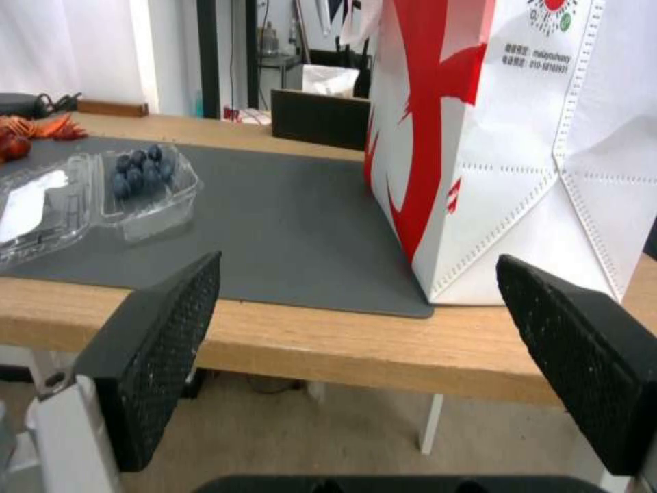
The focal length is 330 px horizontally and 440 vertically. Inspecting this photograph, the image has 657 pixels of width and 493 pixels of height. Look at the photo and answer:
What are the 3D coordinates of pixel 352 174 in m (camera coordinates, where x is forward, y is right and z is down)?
(0.587, 0.038, -0.099)

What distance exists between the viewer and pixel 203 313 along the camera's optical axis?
4.15 inches

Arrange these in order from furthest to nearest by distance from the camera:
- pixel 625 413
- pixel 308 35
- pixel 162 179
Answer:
1. pixel 308 35
2. pixel 162 179
3. pixel 625 413

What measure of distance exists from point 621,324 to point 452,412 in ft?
4.29

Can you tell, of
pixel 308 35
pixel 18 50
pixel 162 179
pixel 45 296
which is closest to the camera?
pixel 45 296

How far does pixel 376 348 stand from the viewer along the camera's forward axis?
0.838 feet

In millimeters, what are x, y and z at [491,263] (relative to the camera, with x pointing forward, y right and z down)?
(291, 142, 10)

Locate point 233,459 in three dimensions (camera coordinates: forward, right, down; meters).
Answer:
(1.045, -0.307, 0.497)

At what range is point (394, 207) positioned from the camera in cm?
37.0

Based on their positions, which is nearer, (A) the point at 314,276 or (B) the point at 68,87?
(A) the point at 314,276

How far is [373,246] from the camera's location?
0.38 m

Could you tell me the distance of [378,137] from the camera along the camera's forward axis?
1.353ft

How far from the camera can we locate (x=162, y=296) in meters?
0.09

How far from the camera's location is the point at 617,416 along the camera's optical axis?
2.86 inches

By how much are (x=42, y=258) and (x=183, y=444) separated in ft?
3.00

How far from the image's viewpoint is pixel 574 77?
0.809ft

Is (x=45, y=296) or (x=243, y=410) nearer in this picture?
(x=45, y=296)

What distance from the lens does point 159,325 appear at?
0.264 ft

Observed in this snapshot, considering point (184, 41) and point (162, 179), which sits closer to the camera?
point (162, 179)

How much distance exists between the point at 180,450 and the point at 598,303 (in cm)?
120.7

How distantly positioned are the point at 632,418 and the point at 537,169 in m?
0.24

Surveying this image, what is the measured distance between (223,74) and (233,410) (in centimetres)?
87.4

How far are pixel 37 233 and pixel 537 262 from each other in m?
0.47
